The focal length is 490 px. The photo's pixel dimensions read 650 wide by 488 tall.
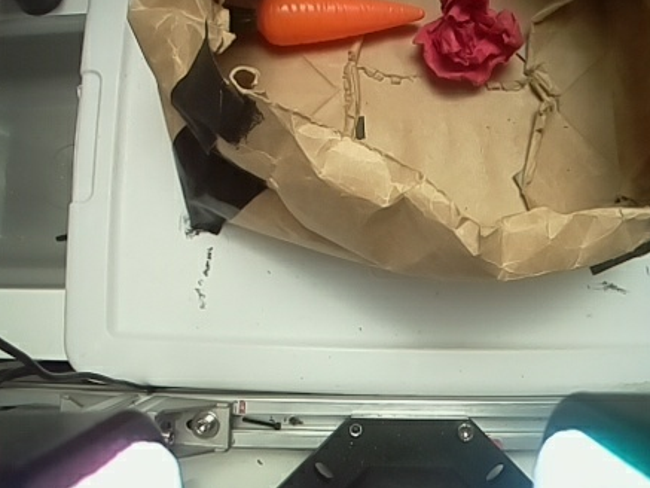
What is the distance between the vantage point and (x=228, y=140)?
7.77 inches

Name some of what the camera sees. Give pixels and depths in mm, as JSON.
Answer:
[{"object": "brown paper basket", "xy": [380, 200], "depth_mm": 179}, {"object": "white counter", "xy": [411, 325], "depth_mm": 270}]

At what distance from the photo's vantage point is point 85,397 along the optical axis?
0.279 m

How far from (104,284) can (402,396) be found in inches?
7.09

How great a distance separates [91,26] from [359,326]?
24.5 cm

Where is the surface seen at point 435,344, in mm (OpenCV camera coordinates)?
(61, 56, 269)

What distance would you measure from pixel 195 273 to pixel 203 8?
13.8 centimetres

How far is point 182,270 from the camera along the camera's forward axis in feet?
0.919

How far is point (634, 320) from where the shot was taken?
10.55 inches

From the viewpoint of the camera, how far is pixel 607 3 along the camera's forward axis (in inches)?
11.14

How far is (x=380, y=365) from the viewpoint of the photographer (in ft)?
0.879

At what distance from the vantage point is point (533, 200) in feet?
0.916

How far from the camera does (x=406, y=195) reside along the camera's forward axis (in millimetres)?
178

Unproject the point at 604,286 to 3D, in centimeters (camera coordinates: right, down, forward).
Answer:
(16.0, 2.4, 27.1)

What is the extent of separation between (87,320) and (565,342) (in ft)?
0.893
